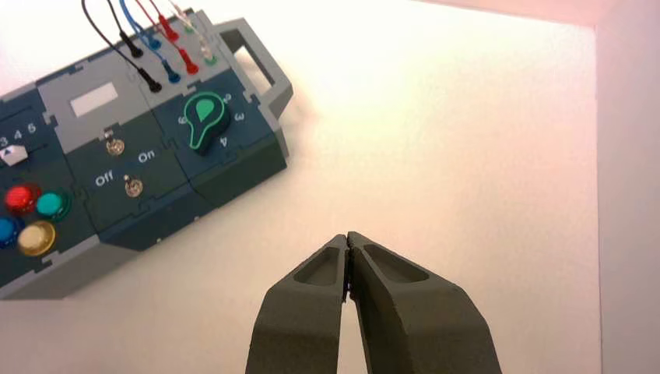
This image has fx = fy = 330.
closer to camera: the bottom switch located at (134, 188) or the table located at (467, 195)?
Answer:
the bottom switch
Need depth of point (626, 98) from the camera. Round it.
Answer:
about 40 cm
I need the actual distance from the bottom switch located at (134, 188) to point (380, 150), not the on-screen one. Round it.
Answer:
about 29 cm
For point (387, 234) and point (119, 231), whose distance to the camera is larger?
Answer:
point (387, 234)
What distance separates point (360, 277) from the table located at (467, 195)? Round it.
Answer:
about 34 cm
